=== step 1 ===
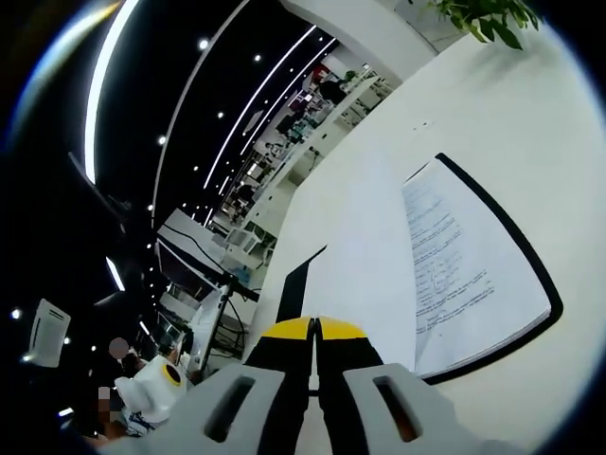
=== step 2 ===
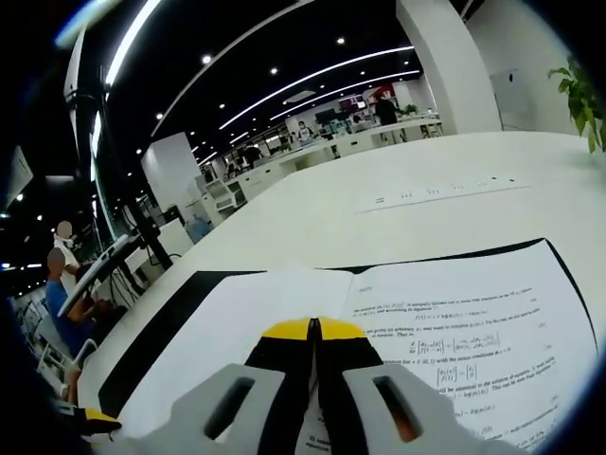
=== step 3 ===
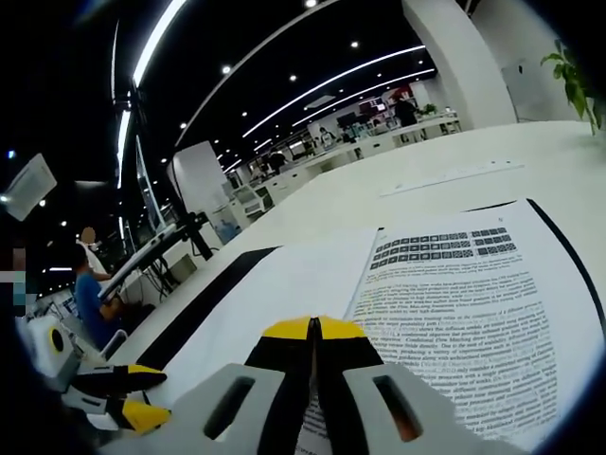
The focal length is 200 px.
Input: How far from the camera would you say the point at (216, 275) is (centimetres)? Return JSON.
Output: {"estimate_cm": 36.4}
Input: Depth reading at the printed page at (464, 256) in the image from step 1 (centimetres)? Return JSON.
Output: {"estimate_cm": 16.3}
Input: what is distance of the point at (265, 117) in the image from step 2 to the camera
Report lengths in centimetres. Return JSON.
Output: {"estimate_cm": 507.6}
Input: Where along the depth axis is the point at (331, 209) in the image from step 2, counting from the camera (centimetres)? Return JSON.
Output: {"estimate_cm": 33.8}
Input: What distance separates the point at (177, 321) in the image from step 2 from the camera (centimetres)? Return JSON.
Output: {"estimate_cm": 19.9}
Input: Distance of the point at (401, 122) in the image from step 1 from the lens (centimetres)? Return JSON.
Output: {"estimate_cm": 49.2}
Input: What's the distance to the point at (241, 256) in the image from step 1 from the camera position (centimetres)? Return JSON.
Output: {"estimate_cm": 347.4}
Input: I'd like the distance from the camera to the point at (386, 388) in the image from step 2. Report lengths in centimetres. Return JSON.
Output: {"estimate_cm": 4.9}
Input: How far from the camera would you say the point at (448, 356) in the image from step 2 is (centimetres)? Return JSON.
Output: {"estimate_cm": 7.0}
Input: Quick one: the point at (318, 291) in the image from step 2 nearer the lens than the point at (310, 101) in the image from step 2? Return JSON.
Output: {"estimate": true}
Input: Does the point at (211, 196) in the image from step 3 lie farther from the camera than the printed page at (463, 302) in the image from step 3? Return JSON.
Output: {"estimate": true}
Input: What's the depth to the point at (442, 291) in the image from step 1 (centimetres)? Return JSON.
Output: {"estimate_cm": 16.6}
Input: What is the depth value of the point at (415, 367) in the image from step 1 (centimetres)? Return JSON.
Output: {"estimate_cm": 13.9}
